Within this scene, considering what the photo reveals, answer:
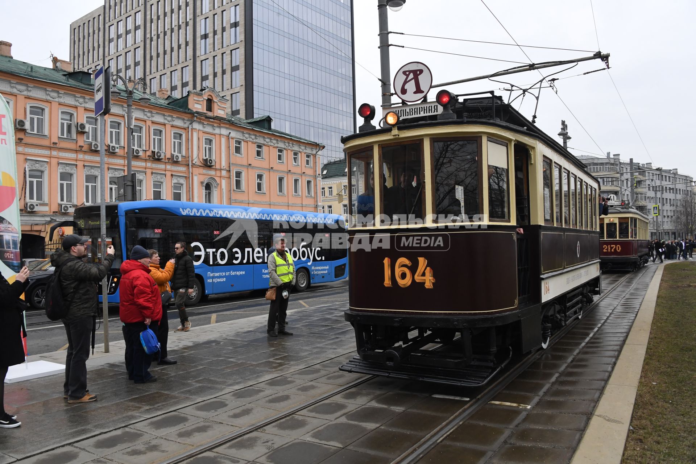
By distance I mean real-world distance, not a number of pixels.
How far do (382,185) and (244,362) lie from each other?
346 centimetres

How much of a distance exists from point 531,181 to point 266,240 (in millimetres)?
13391

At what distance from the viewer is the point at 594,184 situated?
12.5 metres

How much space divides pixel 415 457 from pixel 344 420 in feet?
3.67

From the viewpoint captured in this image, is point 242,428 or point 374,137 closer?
point 242,428

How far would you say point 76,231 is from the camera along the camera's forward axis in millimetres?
15852

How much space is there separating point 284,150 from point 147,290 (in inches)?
1608

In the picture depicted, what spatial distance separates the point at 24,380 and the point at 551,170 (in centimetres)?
783

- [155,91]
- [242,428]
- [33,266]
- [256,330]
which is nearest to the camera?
[242,428]

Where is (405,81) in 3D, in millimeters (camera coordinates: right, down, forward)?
(756, -1993, 7211)

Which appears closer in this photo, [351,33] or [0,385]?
[0,385]

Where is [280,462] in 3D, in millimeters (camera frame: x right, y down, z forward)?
(-534, 1818, 4301)

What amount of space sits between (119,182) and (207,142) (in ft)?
76.2

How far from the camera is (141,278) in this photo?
6.84 m

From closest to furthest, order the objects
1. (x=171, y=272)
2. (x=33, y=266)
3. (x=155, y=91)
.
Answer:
1. (x=171, y=272)
2. (x=33, y=266)
3. (x=155, y=91)

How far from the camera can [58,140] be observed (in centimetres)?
3120

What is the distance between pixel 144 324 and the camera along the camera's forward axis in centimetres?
686

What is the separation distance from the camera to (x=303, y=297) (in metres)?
18.5

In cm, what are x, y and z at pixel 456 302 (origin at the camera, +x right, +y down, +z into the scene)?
(118, 77, 594)

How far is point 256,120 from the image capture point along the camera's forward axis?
151ft

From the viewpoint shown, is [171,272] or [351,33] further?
[351,33]

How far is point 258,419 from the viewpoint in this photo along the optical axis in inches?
211

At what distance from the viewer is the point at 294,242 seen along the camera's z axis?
21.0 meters
